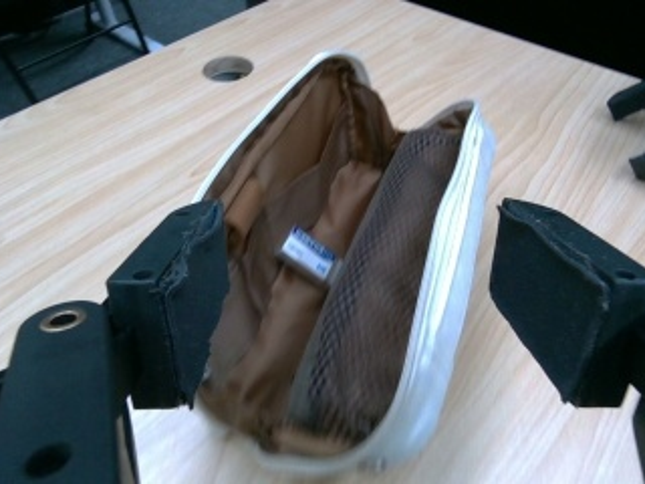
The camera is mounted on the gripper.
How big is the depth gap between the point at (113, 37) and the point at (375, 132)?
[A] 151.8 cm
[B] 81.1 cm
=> [A]
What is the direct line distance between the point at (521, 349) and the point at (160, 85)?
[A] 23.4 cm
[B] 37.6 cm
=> [B]
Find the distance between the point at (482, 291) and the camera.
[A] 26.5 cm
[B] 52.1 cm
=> [A]
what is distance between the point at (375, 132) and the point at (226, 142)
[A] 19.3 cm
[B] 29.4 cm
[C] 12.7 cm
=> [C]
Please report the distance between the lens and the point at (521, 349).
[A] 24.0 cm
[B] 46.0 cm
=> [A]
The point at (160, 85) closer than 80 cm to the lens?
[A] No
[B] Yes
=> [B]
